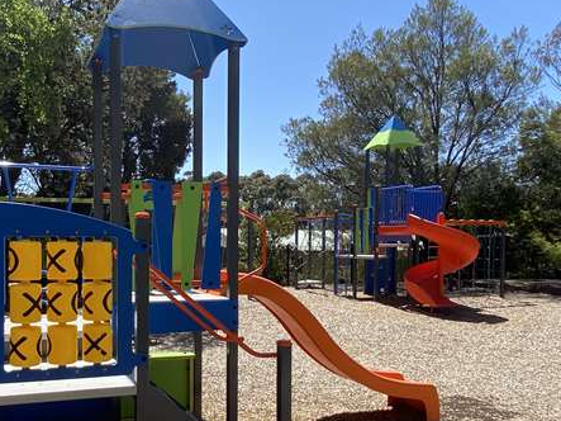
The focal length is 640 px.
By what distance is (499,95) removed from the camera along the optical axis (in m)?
21.9

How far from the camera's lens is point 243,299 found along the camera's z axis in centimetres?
1476

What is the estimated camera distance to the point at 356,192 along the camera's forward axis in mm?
23011

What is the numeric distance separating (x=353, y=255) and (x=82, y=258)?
1184 cm

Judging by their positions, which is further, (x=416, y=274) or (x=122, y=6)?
(x=416, y=274)

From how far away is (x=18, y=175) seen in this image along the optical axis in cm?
1464

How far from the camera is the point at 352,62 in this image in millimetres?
22271

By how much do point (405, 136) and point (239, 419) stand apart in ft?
39.6

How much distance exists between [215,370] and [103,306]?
13.9ft

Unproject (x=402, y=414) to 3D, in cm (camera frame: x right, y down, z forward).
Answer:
(109, 184, 587)

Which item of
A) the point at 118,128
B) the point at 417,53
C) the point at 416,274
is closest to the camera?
the point at 118,128

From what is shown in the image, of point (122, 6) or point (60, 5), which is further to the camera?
point (60, 5)

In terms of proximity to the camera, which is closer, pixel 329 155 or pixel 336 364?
pixel 336 364

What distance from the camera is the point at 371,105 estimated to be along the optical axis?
22.5 metres

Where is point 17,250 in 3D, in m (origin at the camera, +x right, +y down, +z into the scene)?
(-1.45, 0.22, 3.39)

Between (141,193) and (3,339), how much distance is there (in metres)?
1.57

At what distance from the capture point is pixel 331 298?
15362mm

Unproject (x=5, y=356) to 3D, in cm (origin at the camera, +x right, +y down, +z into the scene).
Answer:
(-160, 85, 353)

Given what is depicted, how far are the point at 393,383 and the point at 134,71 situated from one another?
43.1ft

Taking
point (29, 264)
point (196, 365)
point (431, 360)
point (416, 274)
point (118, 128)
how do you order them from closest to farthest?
1. point (29, 264)
2. point (118, 128)
3. point (196, 365)
4. point (431, 360)
5. point (416, 274)

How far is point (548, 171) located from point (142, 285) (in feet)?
78.0

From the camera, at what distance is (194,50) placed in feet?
18.8

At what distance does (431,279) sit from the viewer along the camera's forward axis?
13.8 meters
